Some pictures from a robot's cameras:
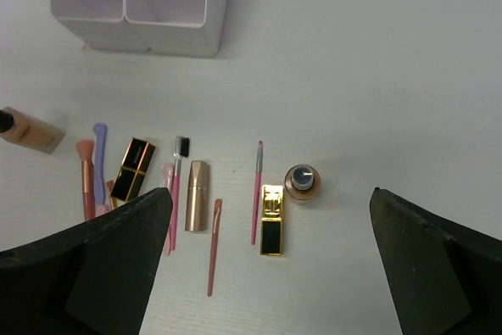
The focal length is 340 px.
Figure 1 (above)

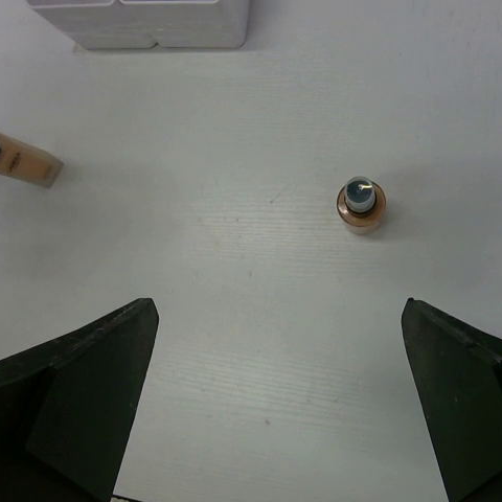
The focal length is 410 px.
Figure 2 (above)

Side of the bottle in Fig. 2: left.
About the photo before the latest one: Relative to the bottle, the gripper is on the right.
